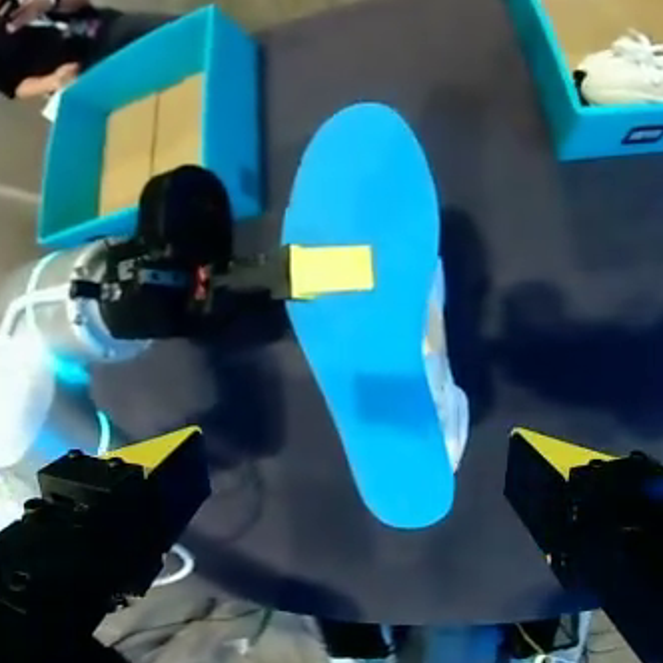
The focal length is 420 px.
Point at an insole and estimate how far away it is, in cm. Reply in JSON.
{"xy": [362, 190], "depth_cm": 22.3}
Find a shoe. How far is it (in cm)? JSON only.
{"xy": [634, 72], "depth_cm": 37.8}
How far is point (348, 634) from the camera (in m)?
0.899
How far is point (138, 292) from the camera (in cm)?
21.6
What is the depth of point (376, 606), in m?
0.495
